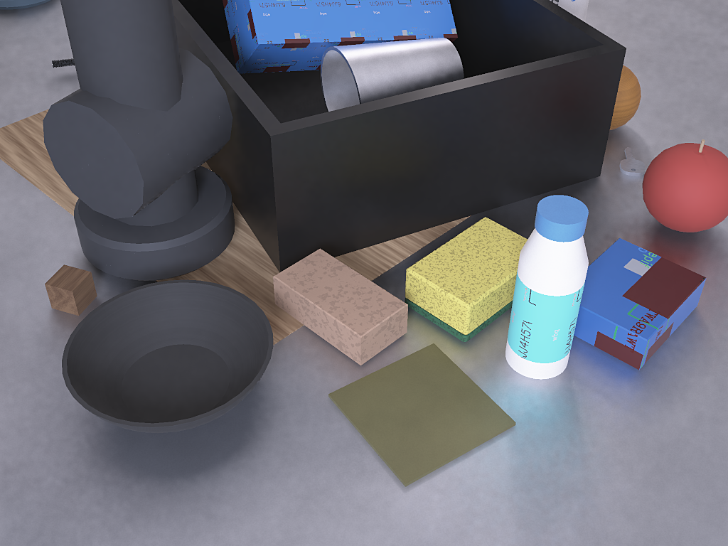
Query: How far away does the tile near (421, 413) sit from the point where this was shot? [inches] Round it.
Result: 22
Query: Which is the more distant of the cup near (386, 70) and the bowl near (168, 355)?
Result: cup
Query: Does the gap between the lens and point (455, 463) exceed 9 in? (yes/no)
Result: yes
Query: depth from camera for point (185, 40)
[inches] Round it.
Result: 29
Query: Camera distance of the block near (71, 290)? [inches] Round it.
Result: 25
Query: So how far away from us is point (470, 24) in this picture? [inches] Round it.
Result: 35
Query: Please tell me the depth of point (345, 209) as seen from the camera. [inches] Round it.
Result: 26
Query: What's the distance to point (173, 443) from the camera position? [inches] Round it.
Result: 22
